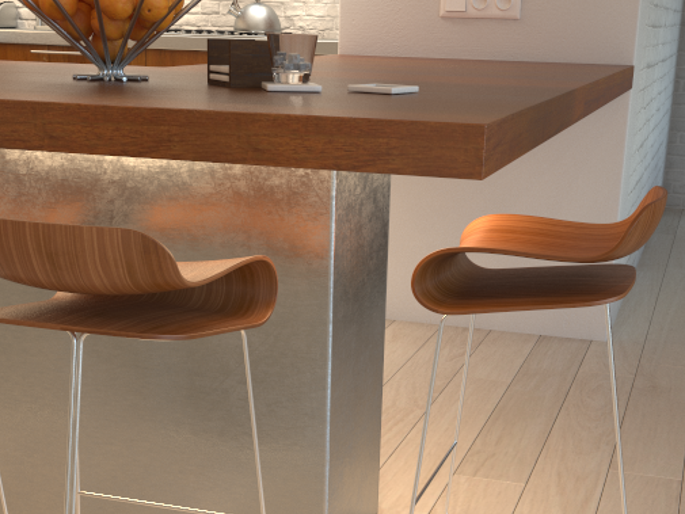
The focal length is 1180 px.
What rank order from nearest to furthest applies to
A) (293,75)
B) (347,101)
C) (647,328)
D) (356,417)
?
(347,101)
(293,75)
(356,417)
(647,328)

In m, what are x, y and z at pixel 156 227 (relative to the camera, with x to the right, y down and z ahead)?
(-0.34, -0.05, 2.19)

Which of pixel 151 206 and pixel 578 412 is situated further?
pixel 578 412

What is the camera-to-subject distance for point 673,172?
7.16 m

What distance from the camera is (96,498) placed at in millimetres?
2342

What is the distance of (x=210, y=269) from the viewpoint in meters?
1.82

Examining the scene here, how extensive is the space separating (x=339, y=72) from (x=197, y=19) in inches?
180

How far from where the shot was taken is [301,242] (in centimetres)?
211

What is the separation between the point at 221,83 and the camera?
2.23 metres

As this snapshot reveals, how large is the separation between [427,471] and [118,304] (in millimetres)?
1166

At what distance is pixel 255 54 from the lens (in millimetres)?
2203

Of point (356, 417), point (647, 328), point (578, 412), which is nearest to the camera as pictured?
point (356, 417)

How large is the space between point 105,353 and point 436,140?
956 millimetres

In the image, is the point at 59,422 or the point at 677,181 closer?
the point at 59,422

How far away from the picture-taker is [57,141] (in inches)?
69.6

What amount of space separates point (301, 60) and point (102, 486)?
92 cm

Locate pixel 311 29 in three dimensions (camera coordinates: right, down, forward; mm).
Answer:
(-181, -1299, 7059)

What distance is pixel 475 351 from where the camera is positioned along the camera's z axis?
3.91 meters

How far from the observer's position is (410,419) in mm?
3212

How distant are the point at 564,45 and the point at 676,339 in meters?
1.08

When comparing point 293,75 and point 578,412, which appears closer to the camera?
point 293,75

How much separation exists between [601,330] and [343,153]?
264 centimetres

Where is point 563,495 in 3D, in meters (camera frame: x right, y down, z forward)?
(0.51, 0.55, 2.71)
